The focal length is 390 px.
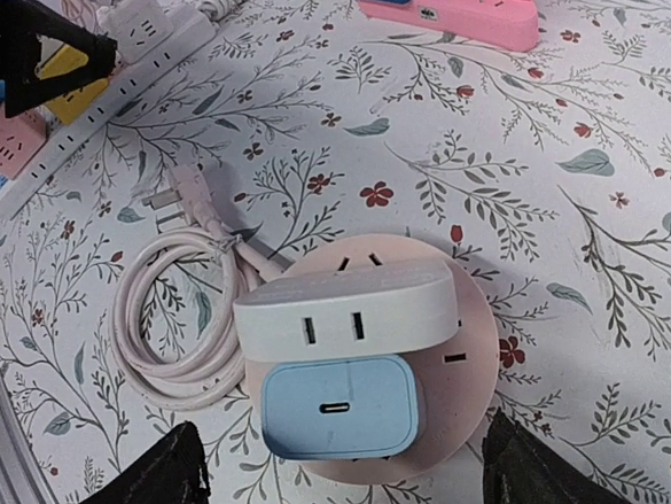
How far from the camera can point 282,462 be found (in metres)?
0.158

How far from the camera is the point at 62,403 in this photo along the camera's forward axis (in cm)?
20.2

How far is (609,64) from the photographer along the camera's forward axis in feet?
0.667

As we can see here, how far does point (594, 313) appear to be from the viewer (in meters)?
0.148

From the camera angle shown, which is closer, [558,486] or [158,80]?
[558,486]

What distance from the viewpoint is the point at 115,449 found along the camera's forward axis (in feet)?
0.589

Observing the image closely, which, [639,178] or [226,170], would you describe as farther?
[226,170]

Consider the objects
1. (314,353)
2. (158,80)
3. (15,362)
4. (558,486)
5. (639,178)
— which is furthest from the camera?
(158,80)

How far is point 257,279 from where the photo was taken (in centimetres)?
19.9

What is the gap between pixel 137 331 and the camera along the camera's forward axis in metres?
0.209

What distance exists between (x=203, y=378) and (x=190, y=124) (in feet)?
0.642

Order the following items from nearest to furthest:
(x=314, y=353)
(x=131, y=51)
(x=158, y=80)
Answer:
(x=314, y=353) → (x=131, y=51) → (x=158, y=80)

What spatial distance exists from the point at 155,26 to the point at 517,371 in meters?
0.386

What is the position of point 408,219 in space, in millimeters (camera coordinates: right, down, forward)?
(37, -16, 194)

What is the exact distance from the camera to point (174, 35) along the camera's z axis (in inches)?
12.38

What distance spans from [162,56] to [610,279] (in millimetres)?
395

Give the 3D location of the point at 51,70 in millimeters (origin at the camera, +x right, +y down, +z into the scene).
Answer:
(-252, -158, 256)

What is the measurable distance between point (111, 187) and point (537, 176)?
30.2cm

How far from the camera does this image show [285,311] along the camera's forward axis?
101 millimetres

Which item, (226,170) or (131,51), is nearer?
(226,170)

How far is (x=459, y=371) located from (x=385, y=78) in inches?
7.66

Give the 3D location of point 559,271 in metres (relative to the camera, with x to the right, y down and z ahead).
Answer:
(0.104, 0.009, 0.161)

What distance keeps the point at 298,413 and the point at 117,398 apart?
15.7 cm
